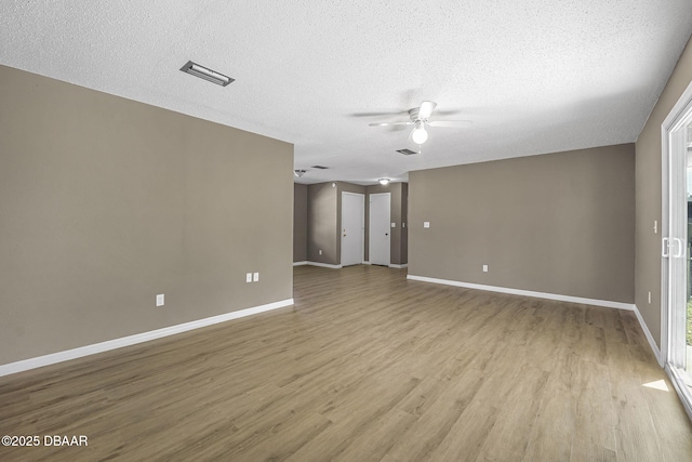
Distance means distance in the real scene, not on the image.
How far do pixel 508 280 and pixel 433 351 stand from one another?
325 centimetres

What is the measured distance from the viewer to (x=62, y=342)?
2.68 m

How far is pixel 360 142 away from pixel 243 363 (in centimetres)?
326

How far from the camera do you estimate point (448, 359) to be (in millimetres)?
2793

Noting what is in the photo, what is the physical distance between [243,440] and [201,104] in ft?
9.91

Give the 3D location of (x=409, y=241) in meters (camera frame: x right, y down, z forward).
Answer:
(1.41, 0.24, 6.82)

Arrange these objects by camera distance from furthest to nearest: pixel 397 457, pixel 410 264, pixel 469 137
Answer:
1. pixel 410 264
2. pixel 469 137
3. pixel 397 457

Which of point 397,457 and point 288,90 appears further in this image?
point 288,90

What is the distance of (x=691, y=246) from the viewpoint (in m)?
2.57

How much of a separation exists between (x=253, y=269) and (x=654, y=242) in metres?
4.45

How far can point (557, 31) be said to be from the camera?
6.31 ft

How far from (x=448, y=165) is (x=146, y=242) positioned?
17.3 ft

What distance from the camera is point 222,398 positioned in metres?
2.15

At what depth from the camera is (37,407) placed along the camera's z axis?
6.65 feet

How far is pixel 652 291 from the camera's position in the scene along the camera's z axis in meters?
3.07

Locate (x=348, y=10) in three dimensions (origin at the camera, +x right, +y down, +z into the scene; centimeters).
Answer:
(2, -127, 176)

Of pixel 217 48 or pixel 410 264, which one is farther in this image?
pixel 410 264

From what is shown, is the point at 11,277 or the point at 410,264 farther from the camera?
the point at 410,264

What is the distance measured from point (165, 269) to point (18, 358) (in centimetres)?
125

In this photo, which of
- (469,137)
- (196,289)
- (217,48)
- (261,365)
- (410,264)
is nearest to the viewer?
(217,48)

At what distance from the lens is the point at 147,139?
318 cm

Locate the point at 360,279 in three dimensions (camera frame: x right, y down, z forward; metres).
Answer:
(0.32, 1.07, 6.72)

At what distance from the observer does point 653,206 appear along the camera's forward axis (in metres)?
3.04
